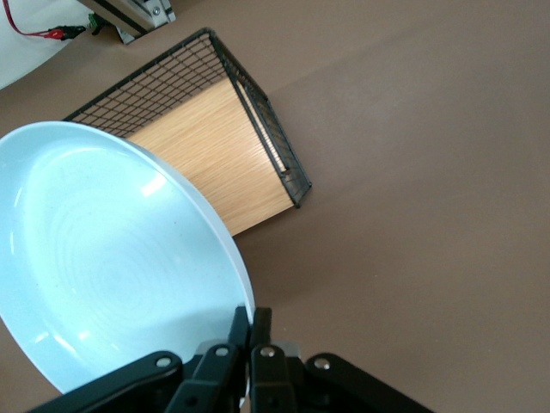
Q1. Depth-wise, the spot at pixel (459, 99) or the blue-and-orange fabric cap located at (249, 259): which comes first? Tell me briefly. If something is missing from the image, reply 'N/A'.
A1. N/A

Q2. Tell me how far it is between the spot at pixel (350, 25) and the spot at pixel (339, 221). Tell me briefly.
A2. It comes to 28.4 cm.

Q3. Nearer to camera: the plate located at (111, 276), or the spot at pixel (534, 364)? Tell me briefly. If something is missing from the image, reply 'N/A'.
A3. Should be the plate located at (111, 276).

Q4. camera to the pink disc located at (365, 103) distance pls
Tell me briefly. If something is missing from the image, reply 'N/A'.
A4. N/A

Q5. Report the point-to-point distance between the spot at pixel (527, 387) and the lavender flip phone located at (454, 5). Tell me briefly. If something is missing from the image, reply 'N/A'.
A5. N/A

